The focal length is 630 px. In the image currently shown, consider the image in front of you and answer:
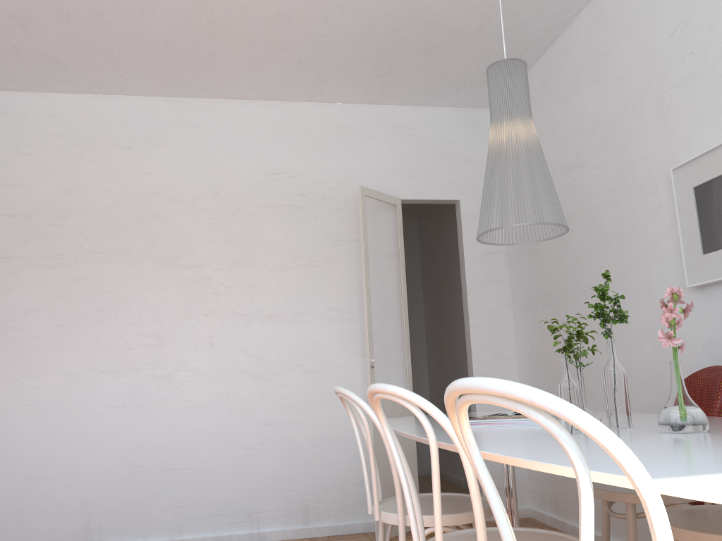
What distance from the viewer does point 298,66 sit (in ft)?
12.8

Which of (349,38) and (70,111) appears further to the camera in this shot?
(70,111)

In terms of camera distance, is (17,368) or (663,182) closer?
(663,182)

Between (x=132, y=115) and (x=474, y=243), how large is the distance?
8.16 feet

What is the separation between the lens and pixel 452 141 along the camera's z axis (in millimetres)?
4556

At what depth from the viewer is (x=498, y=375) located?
4.31 m

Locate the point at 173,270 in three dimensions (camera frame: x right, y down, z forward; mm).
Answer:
(-1214, -68, 4040)

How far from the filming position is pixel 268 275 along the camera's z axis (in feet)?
13.6

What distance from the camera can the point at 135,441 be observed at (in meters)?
3.82

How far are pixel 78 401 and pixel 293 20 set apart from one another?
257 cm

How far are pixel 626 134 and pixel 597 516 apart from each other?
2.03 meters

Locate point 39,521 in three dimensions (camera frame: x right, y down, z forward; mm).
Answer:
(-1878, 1406, 3656)

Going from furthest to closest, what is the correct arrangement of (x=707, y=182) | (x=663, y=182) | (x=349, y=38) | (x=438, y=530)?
(x=349, y=38), (x=663, y=182), (x=707, y=182), (x=438, y=530)

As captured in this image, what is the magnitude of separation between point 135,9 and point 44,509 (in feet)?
9.43

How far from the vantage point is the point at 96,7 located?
3.22 metres

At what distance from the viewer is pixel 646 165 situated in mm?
2940

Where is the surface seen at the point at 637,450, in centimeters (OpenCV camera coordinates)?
(51, 31, 116)

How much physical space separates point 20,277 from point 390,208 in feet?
7.86

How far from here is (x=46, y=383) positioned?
12.4ft

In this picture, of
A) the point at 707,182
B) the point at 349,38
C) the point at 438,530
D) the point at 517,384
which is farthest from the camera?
the point at 349,38

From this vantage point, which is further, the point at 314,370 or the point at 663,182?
the point at 314,370

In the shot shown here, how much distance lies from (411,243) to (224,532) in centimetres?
374

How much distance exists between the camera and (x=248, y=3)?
3.25 metres
